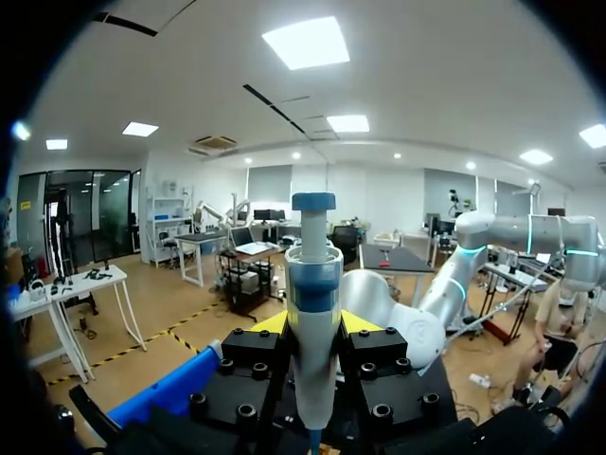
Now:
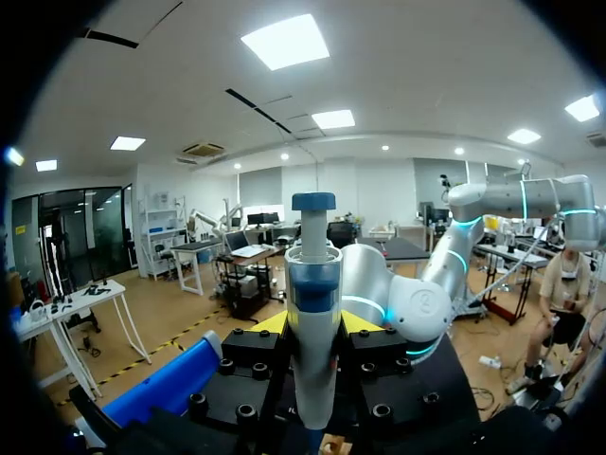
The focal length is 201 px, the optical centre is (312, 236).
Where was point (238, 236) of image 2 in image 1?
[243, 232]
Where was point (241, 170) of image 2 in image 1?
[252, 165]
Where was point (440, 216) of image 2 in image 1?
[446, 229]
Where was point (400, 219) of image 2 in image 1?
[405, 228]
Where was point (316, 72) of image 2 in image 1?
[335, 75]
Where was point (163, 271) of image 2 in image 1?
[165, 259]
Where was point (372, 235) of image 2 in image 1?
[376, 242]
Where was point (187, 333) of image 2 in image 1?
[184, 323]
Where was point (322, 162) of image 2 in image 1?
[333, 164]
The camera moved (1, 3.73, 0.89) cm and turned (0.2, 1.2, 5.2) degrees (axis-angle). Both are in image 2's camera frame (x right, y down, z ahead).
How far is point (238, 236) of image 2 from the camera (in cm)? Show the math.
Match in image 1: (243, 232)
Lens distortion: small
With the camera's turn undone = (243, 232) rotated by (-0.2, -1.2, -5.2) degrees = (238, 239)
Disparity in y = 239 - 236 = 3 px, too small to triangulate
Depth ≈ 233.2 cm
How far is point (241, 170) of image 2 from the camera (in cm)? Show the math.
Match in image 1: (252, 165)
Lens distortion: too large to triangulate
Depth ≈ 562.2 cm
